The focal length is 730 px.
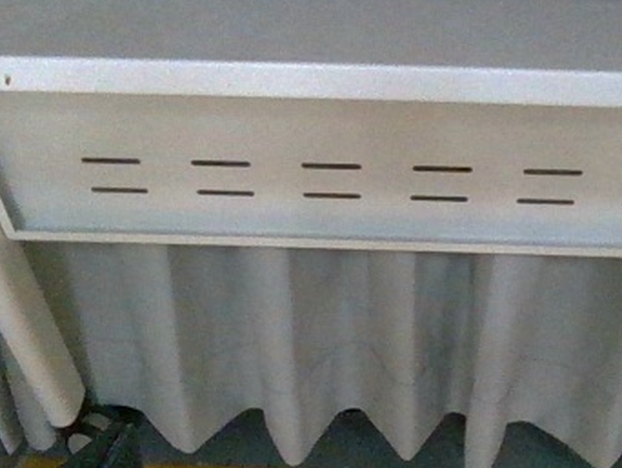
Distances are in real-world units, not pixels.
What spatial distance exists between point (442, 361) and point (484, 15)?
1.368ft

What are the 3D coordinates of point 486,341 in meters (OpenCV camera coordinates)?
(0.176, 0.108, 0.715)

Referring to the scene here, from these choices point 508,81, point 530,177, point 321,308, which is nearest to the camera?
point 508,81

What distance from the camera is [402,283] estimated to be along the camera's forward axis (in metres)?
0.708

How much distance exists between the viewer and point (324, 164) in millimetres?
589

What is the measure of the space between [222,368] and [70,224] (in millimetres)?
260

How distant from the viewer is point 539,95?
0.407 meters

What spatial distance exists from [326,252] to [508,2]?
297 millimetres

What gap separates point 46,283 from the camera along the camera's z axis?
74.4 cm

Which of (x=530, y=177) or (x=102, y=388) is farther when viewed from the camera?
(x=102, y=388)

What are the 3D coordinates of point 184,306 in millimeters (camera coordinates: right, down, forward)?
(-127, 74, 742)

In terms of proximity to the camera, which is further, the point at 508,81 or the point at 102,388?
the point at 102,388

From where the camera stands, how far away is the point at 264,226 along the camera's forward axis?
2.080ft

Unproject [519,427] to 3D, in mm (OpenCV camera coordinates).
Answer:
(241, 223, 815)

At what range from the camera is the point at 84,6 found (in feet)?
1.626

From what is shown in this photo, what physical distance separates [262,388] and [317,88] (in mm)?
490

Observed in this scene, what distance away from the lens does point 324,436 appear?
0.833m

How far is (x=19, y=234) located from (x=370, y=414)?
0.419 meters

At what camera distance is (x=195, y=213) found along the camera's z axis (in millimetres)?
633

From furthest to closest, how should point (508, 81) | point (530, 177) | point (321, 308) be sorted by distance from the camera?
point (321, 308) → point (530, 177) → point (508, 81)

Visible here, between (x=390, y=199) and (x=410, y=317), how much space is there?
167 millimetres

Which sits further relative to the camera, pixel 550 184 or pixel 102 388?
pixel 102 388

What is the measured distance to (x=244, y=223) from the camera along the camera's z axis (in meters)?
0.636
